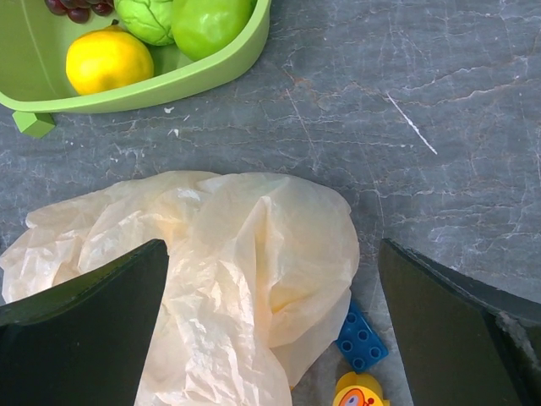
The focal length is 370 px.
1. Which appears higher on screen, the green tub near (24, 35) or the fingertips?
the green tub near (24, 35)
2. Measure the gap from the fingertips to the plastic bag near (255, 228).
around 8.0 centimetres
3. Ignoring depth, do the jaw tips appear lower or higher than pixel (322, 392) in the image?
higher
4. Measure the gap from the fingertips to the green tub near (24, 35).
around 38.1 centimetres
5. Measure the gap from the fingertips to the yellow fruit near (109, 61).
around 26.0 centimetres
